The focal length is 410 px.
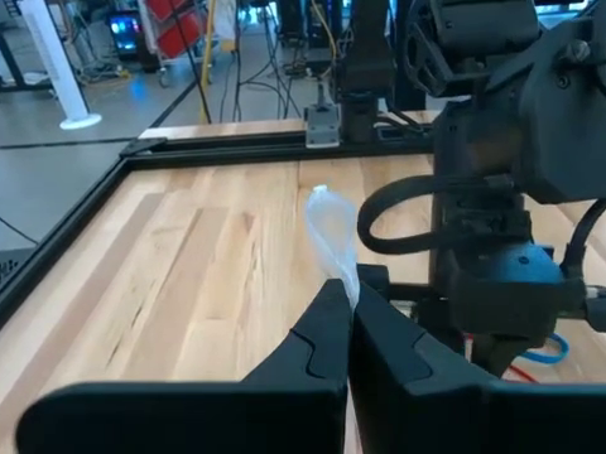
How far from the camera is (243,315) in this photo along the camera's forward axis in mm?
375

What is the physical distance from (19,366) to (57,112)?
3.98 m

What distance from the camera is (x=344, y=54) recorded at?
0.54 meters

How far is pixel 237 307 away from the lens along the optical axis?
38.5 centimetres

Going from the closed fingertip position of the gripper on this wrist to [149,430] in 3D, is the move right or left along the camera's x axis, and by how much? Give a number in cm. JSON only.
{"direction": "left", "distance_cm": 2.5}

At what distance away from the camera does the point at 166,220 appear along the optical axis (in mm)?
525

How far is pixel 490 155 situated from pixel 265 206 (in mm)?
353

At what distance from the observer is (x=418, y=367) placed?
0.06 m

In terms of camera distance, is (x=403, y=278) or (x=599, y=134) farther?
(x=403, y=278)

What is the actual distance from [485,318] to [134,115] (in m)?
3.65

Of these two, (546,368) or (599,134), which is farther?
(546,368)

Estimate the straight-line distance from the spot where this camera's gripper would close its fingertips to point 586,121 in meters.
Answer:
0.15

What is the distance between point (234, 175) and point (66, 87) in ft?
10.32

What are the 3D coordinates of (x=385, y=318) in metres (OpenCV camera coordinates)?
(0.016, 0.018, 0.080)

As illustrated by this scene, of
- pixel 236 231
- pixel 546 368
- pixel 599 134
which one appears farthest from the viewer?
pixel 236 231

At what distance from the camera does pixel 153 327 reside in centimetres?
37.4

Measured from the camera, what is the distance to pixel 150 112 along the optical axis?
340.1cm

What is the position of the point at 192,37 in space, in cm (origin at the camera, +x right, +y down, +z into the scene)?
(-96.8, -166.6, 360.2)

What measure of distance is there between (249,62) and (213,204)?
339.2cm

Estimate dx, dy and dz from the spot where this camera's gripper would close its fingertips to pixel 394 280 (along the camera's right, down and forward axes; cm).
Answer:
(7.7, 3.2, 28.6)

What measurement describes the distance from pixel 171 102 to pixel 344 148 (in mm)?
3359

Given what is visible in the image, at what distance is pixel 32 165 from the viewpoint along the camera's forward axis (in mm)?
2689

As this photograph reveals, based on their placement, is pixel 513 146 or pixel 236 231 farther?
pixel 236 231

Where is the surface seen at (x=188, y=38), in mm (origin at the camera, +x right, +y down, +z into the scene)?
(-991, -1639, 3566)

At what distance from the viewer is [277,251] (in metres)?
0.45

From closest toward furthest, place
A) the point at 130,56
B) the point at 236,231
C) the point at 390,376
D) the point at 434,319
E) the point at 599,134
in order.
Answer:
the point at 390,376 < the point at 599,134 < the point at 434,319 < the point at 236,231 < the point at 130,56

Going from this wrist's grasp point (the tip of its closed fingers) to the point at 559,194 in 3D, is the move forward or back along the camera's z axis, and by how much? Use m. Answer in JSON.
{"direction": "forward", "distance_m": 0.071}
